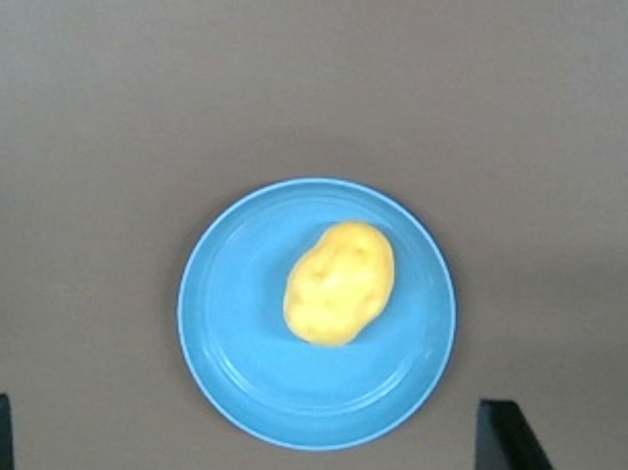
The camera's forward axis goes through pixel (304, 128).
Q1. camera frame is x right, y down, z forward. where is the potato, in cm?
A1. [2.2, 10.9, 54.1]

